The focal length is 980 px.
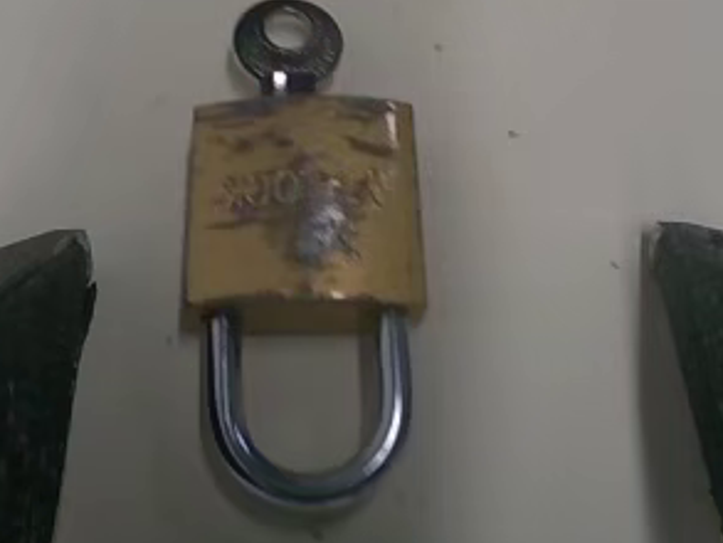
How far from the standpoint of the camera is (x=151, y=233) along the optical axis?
0.355 ft

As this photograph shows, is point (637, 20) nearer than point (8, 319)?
No

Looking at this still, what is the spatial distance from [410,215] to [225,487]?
0.03 m

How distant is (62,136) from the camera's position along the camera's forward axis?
0.369 feet

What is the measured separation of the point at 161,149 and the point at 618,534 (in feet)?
0.21

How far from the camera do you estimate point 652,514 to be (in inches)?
3.98

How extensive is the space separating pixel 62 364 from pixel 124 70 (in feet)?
0.13

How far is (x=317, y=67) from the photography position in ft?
0.36

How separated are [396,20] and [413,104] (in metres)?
0.01

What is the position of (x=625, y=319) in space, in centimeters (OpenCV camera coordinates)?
(2.8, 0.5, 10.8)

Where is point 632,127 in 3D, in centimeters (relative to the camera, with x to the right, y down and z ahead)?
(3.2, -1.7, 11.6)

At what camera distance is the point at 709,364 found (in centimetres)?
9.5

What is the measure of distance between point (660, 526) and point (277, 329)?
4.3 cm

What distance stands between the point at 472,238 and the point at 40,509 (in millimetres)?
54

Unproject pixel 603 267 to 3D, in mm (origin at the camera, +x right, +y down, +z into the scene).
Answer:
(26, -1, 110)

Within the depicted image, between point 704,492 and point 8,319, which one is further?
point 704,492

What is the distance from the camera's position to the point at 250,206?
3.87 inches

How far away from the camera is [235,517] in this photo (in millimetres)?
98

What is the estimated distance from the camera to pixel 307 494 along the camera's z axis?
0.314 feet

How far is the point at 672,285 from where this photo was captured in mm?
104
